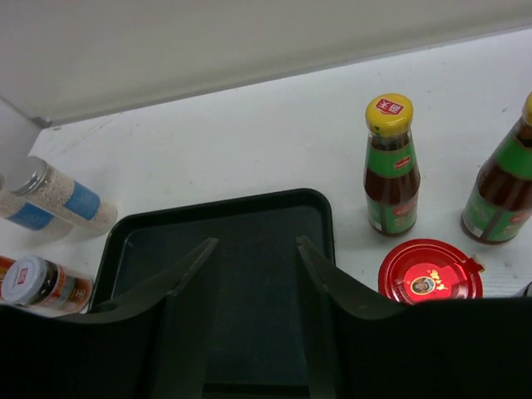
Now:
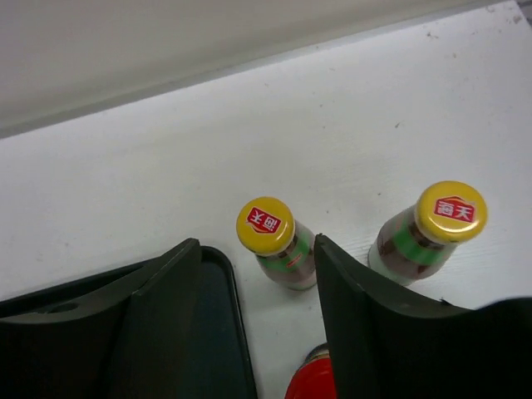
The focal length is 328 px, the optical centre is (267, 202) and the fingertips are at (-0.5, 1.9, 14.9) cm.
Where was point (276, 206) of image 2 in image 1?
[400, 98]
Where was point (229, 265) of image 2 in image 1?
[329, 208]
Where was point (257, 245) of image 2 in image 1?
[382, 123]
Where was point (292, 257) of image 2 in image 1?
[403, 154]
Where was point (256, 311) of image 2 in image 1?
[347, 250]
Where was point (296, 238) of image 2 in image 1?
[408, 137]
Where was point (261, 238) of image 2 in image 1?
[386, 118]
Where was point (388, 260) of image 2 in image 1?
[488, 191]
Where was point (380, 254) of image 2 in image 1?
[480, 193]
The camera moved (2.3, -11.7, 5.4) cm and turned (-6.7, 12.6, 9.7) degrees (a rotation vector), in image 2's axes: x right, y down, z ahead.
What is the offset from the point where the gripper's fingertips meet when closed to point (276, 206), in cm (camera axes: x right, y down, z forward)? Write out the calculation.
Same point in image 1: (400, 98)
Lens distortion: small
Without the rotation = (400, 98) rotated by (6.7, -12.6, -9.7) degrees = (304, 46)
Disparity in y = 46 - 206 = -160 px
Pixels from centre = 46 - 202 = -156 px
Depth = (focal length * move down - pixels from centre * move ahead) / disparity = (328 * (-11.7) - (-156) * 5.4) / (-160) = (-3837.6 - (-842.4)) / (-160) = -2995.2 / (-160) = 18.7 cm
Right of the camera = (x - centre x) * depth / focal length = (276 - 267) * 18.7 / 328 = 0.5 cm
Down from the camera = (y - centre y) * depth / focal length = (206 - 202) * 18.7 / 328 = 0.2 cm
From the fingertips = (right, down, depth) - fingertips = (0.5, 0.2, 18.7) - (-0.5, 1.9, 14.9) = (1.0, -1.7, 3.8) cm
Between the fingers? no
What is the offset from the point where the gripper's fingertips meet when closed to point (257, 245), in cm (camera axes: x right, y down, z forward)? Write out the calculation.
Same point in image 1: (382, 123)
Lens distortion: small
Without the rotation = (382, 123) rotated by (6.7, -12.6, -9.7) degrees = (291, 74)
Disparity in y = 74 - 245 = -171 px
Pixels from centre = 74 - 202 = -128 px
Depth = (focal length * move down - pixels from centre * move ahead) / disparity = (328 * (-11.7) - (-128) * 5.4) / (-171) = (-3837.6 - (-691.2)) / (-171) = -3146.4 / (-171) = 18.4 cm
Right of the camera = (x - centre x) * depth / focal length = (257 - 267) * 18.4 / 328 = -0.6 cm
Down from the camera = (y - centre y) * depth / focal length = (245 - 202) * 18.4 / 328 = 2.4 cm
From the fingertips = (right, down, depth) - fingertips = (-0.6, 2.4, 18.4) - (-0.5, 1.9, 14.9) = (-0.1, 0.5, 3.5) cm
Between the fingers? no
